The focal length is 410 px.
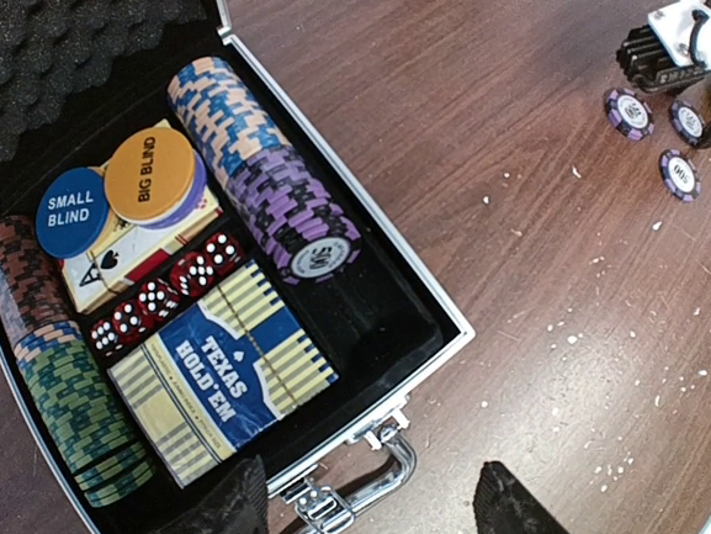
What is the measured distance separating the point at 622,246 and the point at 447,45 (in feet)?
0.56

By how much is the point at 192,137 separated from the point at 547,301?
203 millimetres

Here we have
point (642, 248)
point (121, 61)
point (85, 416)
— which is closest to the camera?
point (85, 416)

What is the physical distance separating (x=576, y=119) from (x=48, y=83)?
31.0 cm

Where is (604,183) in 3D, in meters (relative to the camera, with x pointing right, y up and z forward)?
(0.156, 0.053, 0.225)

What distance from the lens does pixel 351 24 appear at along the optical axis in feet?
0.81

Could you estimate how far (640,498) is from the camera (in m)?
0.18

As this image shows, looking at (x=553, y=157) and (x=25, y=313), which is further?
(x=553, y=157)

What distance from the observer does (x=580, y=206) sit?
0.22 m

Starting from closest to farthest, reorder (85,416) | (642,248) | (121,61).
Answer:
(85,416), (121,61), (642,248)

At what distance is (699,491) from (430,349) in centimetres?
22.8

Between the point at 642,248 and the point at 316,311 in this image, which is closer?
the point at 316,311

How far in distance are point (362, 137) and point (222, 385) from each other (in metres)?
0.15

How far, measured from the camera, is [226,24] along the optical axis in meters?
0.19

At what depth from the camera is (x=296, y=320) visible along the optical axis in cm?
17.7

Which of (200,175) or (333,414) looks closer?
(333,414)

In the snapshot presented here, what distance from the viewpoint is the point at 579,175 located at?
0.23 meters

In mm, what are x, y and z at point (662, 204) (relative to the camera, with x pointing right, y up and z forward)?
(206, 43, 224)

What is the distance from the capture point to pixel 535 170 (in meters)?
0.23

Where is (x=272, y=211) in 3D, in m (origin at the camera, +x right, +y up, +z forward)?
(-0.034, 0.023, 0.169)

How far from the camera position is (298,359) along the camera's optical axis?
17.2 cm

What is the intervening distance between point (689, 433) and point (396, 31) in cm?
32.8

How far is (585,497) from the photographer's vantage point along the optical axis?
0.18 metres
